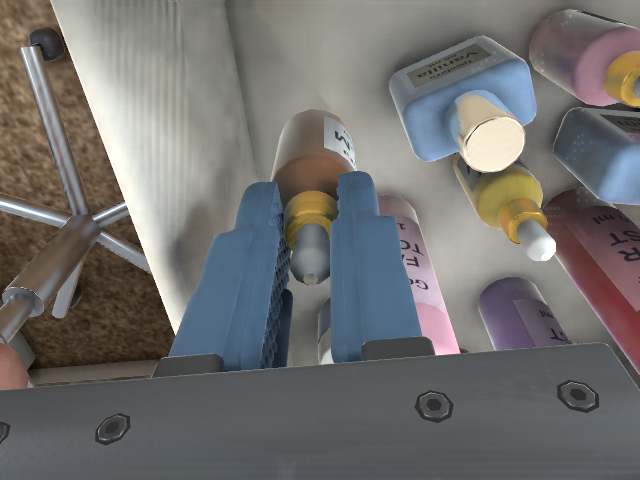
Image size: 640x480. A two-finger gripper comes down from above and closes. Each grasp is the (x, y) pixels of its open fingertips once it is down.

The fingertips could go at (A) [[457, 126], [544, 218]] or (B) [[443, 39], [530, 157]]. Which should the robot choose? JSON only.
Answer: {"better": "B", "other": "finger_hits_object"}

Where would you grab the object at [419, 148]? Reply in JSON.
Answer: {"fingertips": [[390, 136], [552, 72]]}

